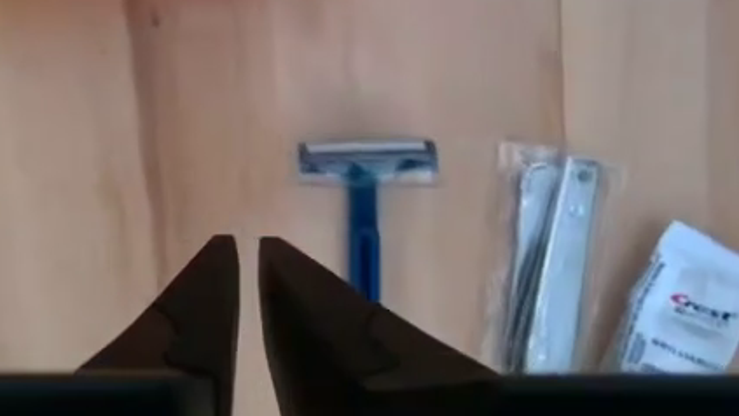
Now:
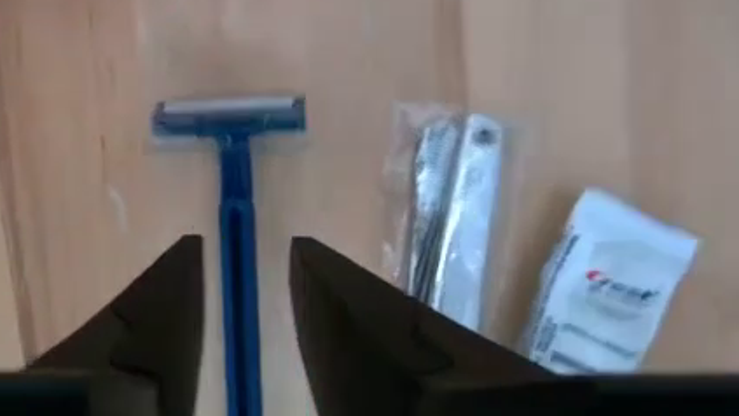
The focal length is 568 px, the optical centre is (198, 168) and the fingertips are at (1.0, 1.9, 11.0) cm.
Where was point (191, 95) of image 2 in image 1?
[327, 137]
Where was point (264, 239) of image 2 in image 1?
[386, 262]
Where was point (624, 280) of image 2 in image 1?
[706, 302]
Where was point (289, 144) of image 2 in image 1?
[418, 181]
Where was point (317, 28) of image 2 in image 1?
[436, 78]
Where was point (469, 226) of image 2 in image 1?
[566, 253]
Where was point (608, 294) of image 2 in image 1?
[692, 315]
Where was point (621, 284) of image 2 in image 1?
[703, 306]
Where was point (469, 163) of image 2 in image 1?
[567, 198]
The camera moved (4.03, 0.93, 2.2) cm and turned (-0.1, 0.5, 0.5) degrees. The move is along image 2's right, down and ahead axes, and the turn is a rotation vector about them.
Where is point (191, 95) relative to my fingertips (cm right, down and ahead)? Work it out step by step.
Match in image 1: (327, 137)
Lens distortion: small
Without the rotation = (327, 137) rotated by (0.1, -0.5, -0.5) degrees = (322, 135)
Shift in x = 322 - 191 = 131 px
Pixels from centre = 322 - 198 = 124 px
Depth = (focal length × move right - pixels from centre × move ahead) / shift = (568 × 4.03 - 124 × 2.2) / 131 = (2289.04 - 272.8) / 131 = 2016.24 / 131 = 15.4 cm
Right of the camera = (x - centre x) × depth / focal length = (191 - 198) × 15.4 / 568 = -0.2 cm
Down from the camera = (y - centre y) × depth / focal length = (95 - 168) × 15.4 / 568 = -2.0 cm
Offset = (right, down, depth) - fingertips = (-0.2, -2.0, 15.4) - (1.0, 1.9, 11.0) = (-1.2, -3.9, 4.4) cm
Would closing now pinch that exact spot? no
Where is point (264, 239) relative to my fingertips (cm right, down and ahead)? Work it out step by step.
Match in image 1: (386, 262)
Lens distortion: small
Without the rotation = (386, 262) rotated by (0.1, -0.5, -0.5) degrees = (381, 259)
Shift in x = 381 - 264 = 117 px
Pixels from centre = 381 - 198 = 183 px
Depth = (focal length × move right - pixels from centre × move ahead) / shift = (568 × 4.03 - 183 × 2.2) / 117 = (2289.04 - 402.6) / 117 = 1886.44 / 117 = 16.1 cm
Right of the camera = (x - centre x) × depth / focal length = (264 - 198) × 16.1 / 568 = 1.9 cm
Down from the camera = (y - centre y) × depth / focal length = (239 - 168) × 16.1 / 568 = 2.0 cm
Offset = (right, down, depth) - fingertips = (1.9, 2.0, 16.1) - (1.0, 1.9, 11.0) = (0.9, 0.1, 5.1) cm
Would closing now pinch that exact spot? no
